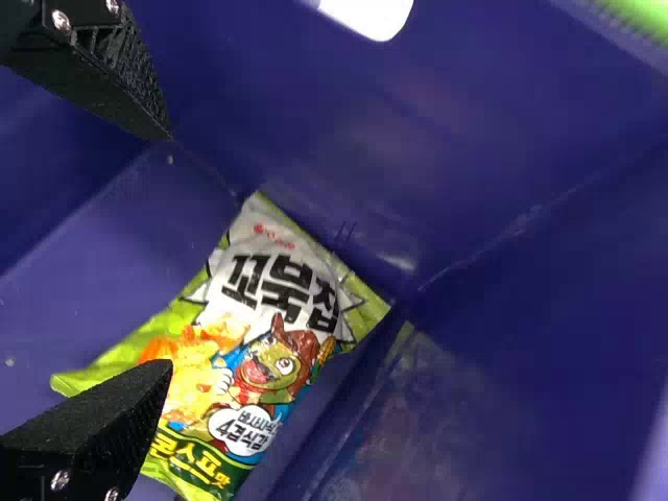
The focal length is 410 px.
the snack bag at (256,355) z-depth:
32.2 centimeters
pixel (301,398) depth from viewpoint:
33.5 centimeters
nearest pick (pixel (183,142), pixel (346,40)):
pixel (346,40)
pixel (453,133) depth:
21.5 centimeters
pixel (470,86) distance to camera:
18.9 centimeters
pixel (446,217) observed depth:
26.9 centimeters
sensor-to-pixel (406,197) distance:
27.8 centimeters
